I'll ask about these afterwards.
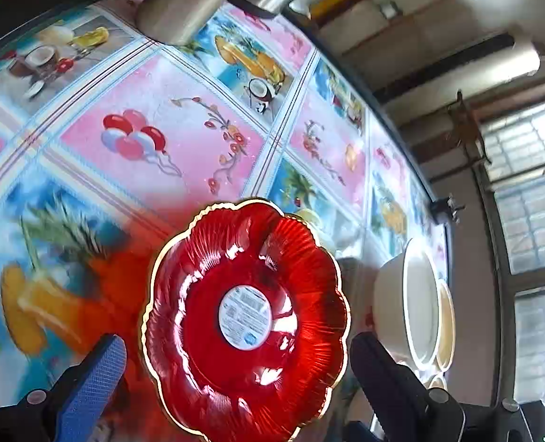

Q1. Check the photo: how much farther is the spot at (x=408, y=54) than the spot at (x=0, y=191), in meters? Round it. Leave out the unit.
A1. 1.66

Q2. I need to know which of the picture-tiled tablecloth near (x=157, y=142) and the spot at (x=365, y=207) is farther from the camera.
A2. spot at (x=365, y=207)

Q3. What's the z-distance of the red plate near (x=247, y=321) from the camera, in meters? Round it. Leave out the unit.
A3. 0.19

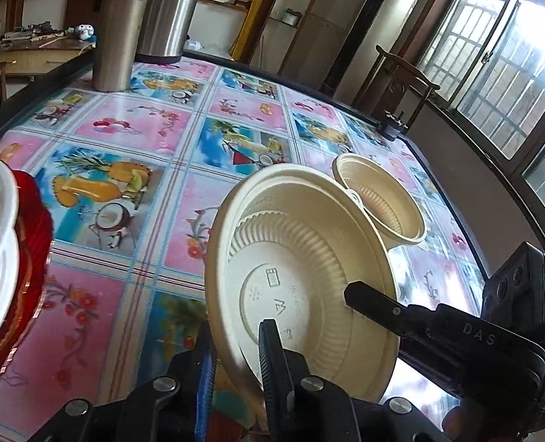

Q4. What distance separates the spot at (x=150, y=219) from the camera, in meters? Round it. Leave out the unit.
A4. 0.23

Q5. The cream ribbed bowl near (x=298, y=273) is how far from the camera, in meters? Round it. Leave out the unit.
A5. 0.18

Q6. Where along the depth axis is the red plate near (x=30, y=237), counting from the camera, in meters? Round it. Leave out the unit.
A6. 0.14

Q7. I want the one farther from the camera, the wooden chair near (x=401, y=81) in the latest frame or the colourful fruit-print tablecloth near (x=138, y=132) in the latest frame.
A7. wooden chair

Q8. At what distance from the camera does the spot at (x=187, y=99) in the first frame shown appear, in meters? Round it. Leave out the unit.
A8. 0.21

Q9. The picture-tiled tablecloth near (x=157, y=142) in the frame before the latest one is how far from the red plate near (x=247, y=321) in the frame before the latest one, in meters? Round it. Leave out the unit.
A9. 0.13

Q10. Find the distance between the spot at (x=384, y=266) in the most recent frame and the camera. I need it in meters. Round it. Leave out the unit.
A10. 0.19

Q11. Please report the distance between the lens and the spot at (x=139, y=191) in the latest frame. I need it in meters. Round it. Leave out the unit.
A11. 0.25

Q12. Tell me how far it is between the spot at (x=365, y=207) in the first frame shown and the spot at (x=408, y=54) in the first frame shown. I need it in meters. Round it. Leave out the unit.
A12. 2.10

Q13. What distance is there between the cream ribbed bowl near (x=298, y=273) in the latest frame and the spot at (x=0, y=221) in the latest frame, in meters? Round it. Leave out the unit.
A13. 0.17

